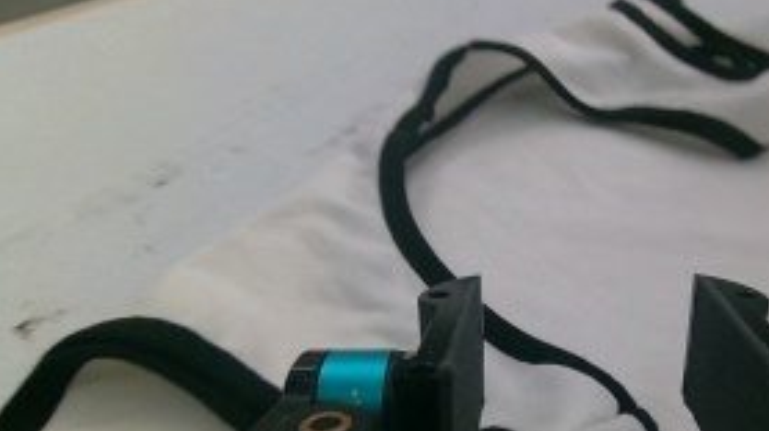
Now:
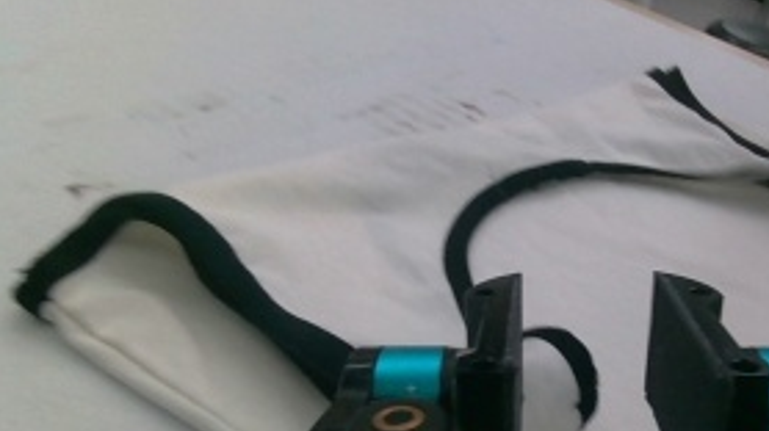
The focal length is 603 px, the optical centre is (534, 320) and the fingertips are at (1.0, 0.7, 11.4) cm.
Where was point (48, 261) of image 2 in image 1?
out of view
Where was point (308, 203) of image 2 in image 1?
[273, 258]
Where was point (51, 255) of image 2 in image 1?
out of view
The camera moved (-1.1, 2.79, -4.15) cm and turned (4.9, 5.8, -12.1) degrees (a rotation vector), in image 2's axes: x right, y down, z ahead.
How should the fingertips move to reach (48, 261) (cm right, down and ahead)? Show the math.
In image 1: out of view, so can't triangulate
Estimated depth ~ 16.7 cm
Right of the camera ~ -13.6 cm
Down from the camera ~ -1.7 cm
From the fingertips = (right, down, depth) - fingertips = (-13.6, -1.7, 16.7) - (1.0, 0.7, 11.4) = (-14.6, -2.4, 5.3) cm
Between the fingers? no
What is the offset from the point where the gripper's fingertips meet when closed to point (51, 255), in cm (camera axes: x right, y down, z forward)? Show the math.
In image 1: out of view, so can't triangulate
Estimated depth ~ 16.9 cm
Right of the camera ~ -13.7 cm
Down from the camera ~ -1.9 cm
From the fingertips = (right, down, depth) - fingertips = (-13.7, -1.9, 16.9) - (1.0, 0.7, 11.4) = (-14.7, -2.6, 5.5) cm
Between the fingers? no
